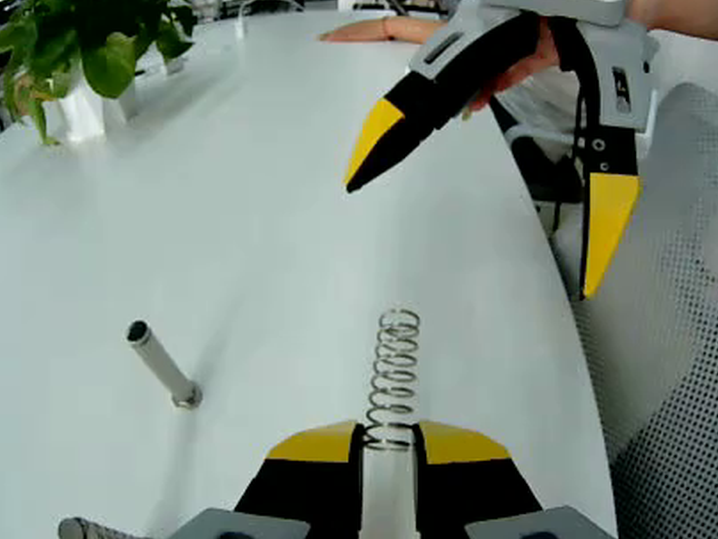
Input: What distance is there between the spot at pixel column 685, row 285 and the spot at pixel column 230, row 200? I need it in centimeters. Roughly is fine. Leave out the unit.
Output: 33
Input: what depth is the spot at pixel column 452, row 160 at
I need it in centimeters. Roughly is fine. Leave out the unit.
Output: 34
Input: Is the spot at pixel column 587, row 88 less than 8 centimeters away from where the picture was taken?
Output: no
